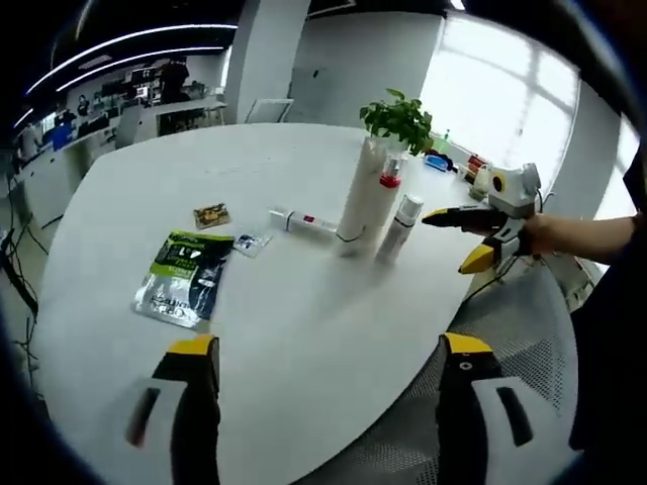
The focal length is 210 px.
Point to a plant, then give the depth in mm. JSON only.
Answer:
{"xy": [399, 119], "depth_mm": 814}

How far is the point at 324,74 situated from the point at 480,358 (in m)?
3.65

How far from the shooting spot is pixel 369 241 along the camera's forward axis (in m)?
0.36

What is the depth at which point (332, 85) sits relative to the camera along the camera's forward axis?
2.58m

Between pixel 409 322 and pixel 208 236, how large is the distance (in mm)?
329

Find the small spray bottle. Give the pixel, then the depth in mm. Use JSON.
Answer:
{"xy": [400, 227], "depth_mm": 300}

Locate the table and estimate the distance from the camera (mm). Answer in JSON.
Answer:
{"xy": [303, 333], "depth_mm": 227}

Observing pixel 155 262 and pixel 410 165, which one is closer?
pixel 155 262

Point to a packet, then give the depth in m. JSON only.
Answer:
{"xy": [185, 278], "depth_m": 0.233}

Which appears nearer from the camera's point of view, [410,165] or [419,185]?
[419,185]

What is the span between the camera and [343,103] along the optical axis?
8.574ft

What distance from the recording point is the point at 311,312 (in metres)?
0.25

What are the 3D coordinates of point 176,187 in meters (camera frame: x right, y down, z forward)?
(-0.350, -0.124, 0.390)

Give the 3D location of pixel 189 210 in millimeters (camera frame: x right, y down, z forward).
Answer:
(-264, -59, 342)

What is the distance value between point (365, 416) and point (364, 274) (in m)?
0.21

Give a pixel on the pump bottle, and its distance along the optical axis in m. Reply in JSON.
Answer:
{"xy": [385, 207], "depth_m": 0.319}

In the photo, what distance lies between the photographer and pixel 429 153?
1.19 metres

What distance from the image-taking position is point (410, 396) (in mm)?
189

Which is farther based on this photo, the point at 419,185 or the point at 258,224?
the point at 419,185

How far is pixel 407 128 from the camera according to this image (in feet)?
2.67

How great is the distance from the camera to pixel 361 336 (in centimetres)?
23.8

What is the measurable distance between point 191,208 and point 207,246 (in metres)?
0.12

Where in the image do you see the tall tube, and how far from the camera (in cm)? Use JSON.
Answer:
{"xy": [361, 197], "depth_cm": 27.3}
